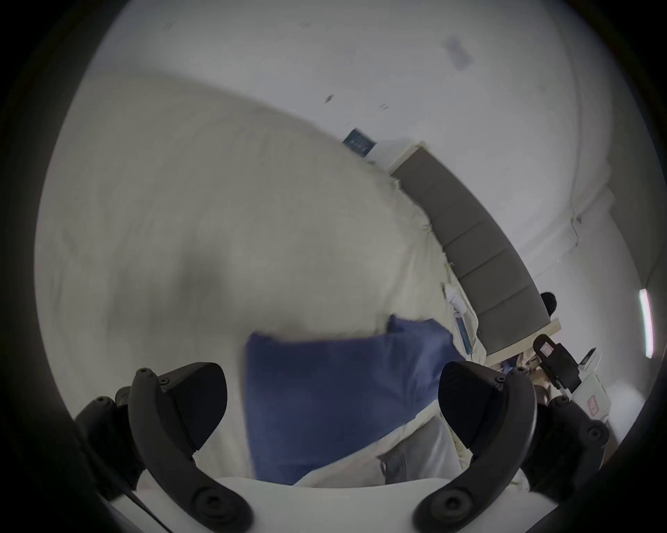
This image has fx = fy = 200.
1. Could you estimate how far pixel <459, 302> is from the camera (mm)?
About 583 millimeters.
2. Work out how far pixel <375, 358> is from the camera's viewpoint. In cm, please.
About 25.6 centimeters.
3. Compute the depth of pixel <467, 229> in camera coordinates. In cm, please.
About 69.6 centimeters.
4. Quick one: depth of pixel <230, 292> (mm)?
About 187 millimeters.
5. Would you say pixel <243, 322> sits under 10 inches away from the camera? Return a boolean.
True
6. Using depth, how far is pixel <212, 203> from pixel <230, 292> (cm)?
About 12.9 centimeters.
